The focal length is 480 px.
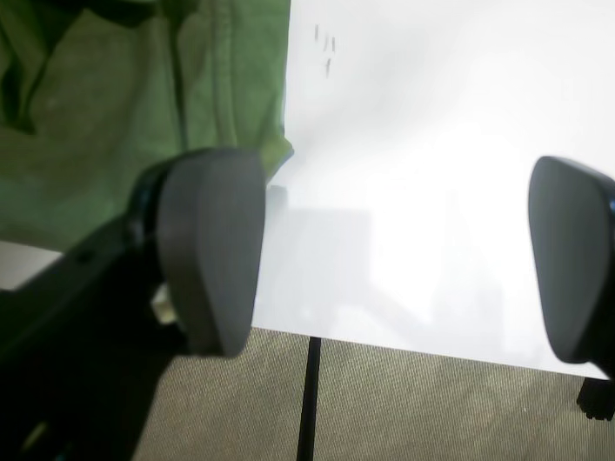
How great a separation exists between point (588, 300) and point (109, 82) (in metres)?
0.184

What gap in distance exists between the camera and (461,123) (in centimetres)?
19.5

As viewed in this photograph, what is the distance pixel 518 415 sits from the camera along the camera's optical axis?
1005 mm

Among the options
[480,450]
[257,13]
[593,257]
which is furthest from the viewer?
[480,450]

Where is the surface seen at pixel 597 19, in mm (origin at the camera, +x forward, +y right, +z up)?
(178, 119, 88)

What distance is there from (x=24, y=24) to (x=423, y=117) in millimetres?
151

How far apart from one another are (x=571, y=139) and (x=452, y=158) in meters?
0.054

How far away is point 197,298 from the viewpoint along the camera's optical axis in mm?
84

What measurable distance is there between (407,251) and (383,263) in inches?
0.48

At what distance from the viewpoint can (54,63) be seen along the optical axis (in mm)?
193

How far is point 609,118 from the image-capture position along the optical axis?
7.46 inches

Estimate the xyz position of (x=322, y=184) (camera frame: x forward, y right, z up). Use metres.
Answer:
(0.206, 0.007, 0.020)

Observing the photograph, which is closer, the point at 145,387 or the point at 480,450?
the point at 145,387

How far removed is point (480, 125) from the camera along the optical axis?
0.194 m

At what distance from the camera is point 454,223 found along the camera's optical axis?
208 millimetres

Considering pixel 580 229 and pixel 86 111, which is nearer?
pixel 580 229

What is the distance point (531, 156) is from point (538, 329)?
3.44 inches

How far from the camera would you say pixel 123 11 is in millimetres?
187

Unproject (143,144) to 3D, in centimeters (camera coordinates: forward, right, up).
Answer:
(20.1, -6.2, 3.4)

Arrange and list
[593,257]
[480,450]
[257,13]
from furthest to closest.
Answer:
[480,450] > [257,13] > [593,257]

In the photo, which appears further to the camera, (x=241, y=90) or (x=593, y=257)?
(x=241, y=90)

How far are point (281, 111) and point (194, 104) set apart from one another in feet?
0.107

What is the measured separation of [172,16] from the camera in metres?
0.186
